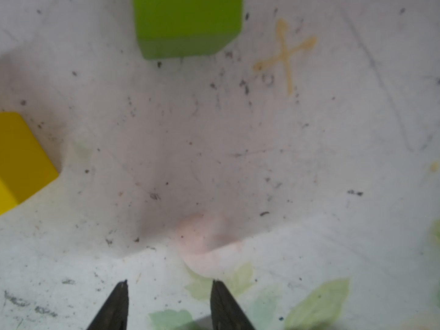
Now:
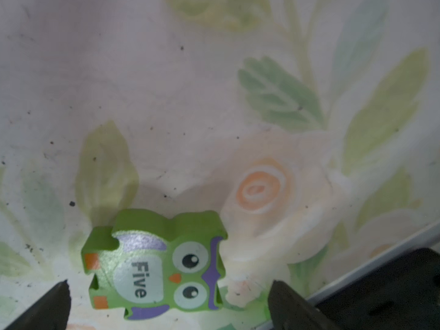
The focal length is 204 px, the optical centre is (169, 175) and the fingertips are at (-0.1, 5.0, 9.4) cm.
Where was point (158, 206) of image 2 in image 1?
out of view
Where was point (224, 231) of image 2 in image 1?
out of view
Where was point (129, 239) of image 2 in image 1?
out of view
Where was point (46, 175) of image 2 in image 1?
[278, 296]
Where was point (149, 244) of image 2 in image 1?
out of view
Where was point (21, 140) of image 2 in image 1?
[280, 271]
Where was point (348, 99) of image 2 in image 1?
out of view
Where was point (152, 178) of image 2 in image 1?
[346, 318]
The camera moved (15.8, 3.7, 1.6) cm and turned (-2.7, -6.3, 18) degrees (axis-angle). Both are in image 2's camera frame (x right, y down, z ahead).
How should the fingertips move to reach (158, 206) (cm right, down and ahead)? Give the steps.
Same point in image 1: out of view, so can't triangulate
Depth ≈ 11.1 cm
Right of the camera = (x − centre x) × depth / focal length = (158 − 169) × 11.1 / 204 = -0.6 cm
Down from the camera = (y − centre y) × depth / focal length = (206 − 175) × 11.1 / 204 = 1.7 cm
Offset = (right, down, depth) − fingertips = (-0.6, 1.7, 11.1) − (-0.1, 5.0, 9.4) = (-0.5, -3.3, 1.7) cm
Would the fingertips close on that exact spot? no
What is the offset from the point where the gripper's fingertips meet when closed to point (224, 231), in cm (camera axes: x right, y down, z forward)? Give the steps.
Same point in image 1: out of view, so can't triangulate
Depth ≈ 9.6 cm
Right of the camera ≈ 2.6 cm
Down from the camera ≈ 2.4 cm
Offset = (right, down, depth) − fingertips = (2.6, 2.4, 9.6) − (-0.1, 5.0, 9.4) = (2.7, -2.6, 0.2) cm
Would the fingertips close on that exact spot? no
